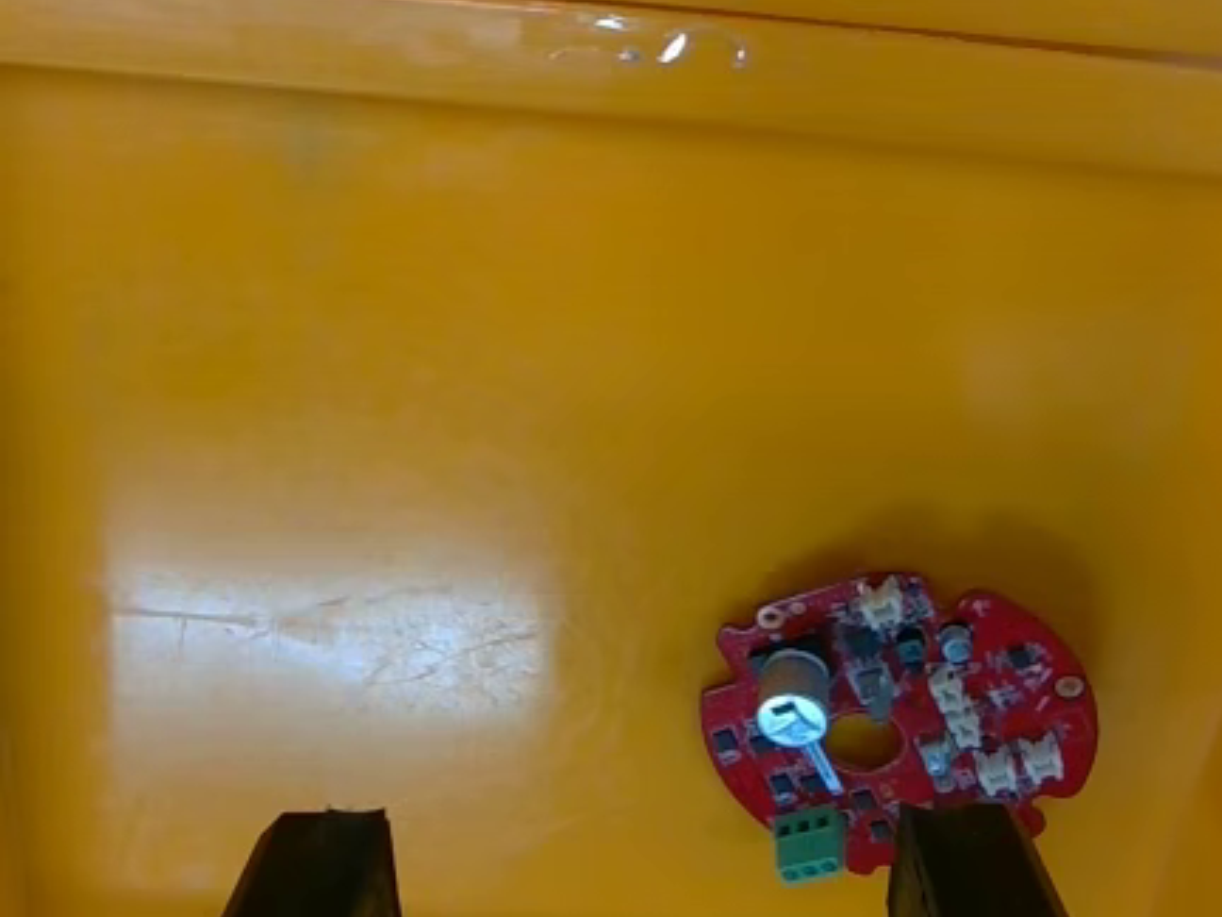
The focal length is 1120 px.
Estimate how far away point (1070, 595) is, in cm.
26.1
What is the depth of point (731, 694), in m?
0.262
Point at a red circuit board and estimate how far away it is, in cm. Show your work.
Location: (1019, 714)
Edges: (713, 762), (1084, 671)
Span in the image = √((1084 − 713)² + (762 − 671)²) = 382 px
Real span ≈ 9.0 cm
Depth = focal length × real span ÷ span in the image = 1120 × 9.0 ÷ 382 = 26.4 cm
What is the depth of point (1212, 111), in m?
0.155
